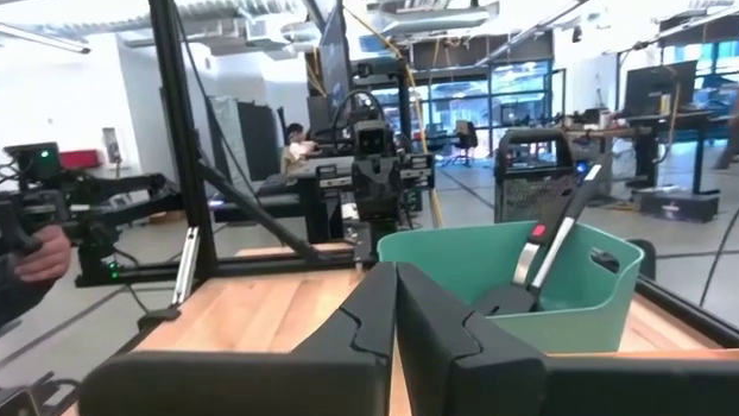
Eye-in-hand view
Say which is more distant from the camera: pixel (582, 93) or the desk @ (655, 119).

pixel (582, 93)

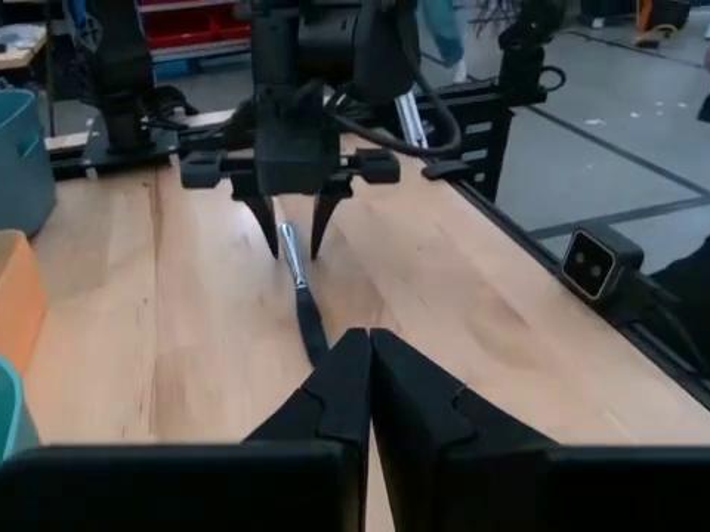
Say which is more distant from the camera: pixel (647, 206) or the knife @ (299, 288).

pixel (647, 206)

